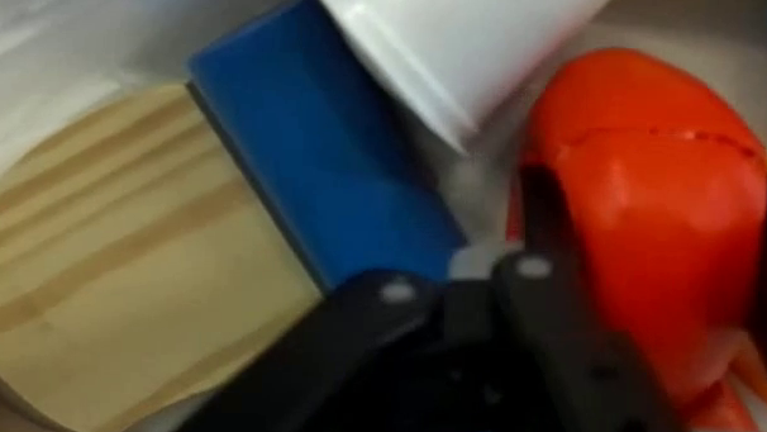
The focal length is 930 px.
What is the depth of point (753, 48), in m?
0.197
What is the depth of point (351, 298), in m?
0.118
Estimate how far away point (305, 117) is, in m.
0.172
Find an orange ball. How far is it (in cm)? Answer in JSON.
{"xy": [643, 150], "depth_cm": 14.9}
